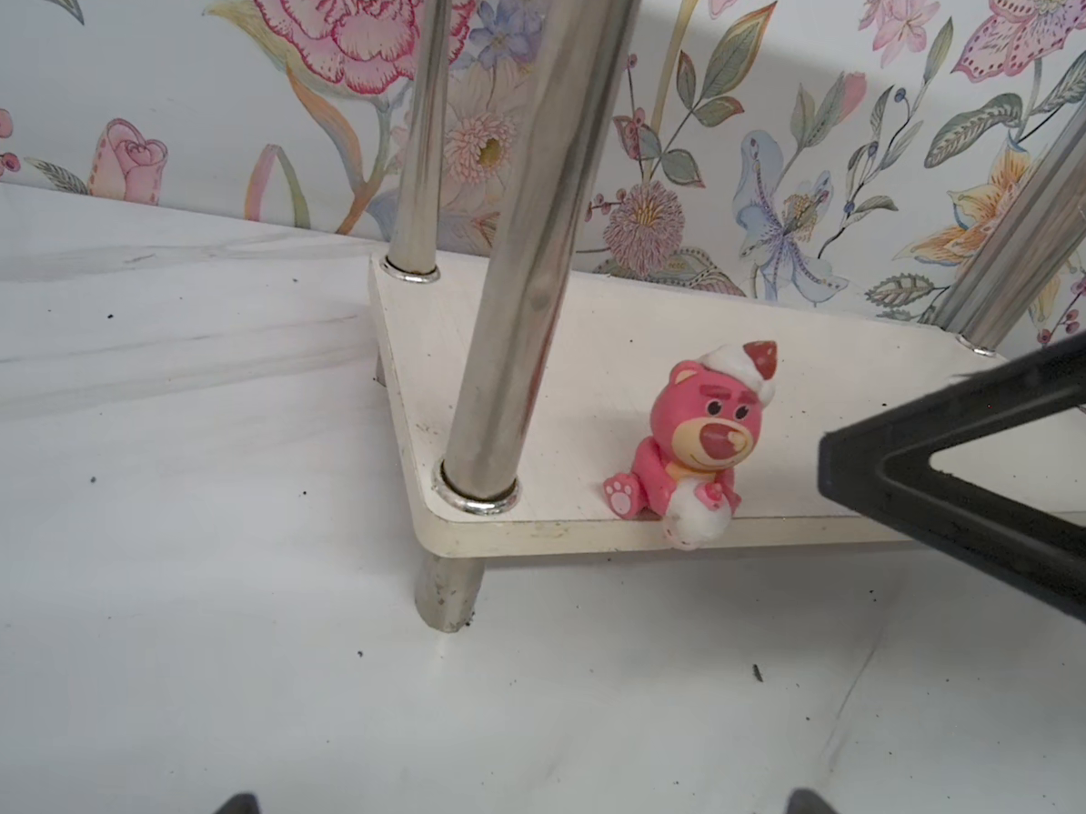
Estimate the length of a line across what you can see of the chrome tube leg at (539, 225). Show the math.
True span ~ 1.8 cm
Edge pixels: (507, 217), (576, 234)
Apparent span = sqrt((576 - 507)**2 + (234 - 217)**2) = 71 px
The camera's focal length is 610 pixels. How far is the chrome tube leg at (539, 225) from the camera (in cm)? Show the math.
Distance = focal length * true span / apparent span = 610 * 1.8 / 71 = 15.5 cm
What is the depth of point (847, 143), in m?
0.634
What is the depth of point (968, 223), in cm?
73.2
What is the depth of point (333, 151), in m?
0.502
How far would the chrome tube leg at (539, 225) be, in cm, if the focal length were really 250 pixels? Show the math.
Distance = focal length * true span / apparent span = 250 * 1.8 / 71 = 6.3 cm
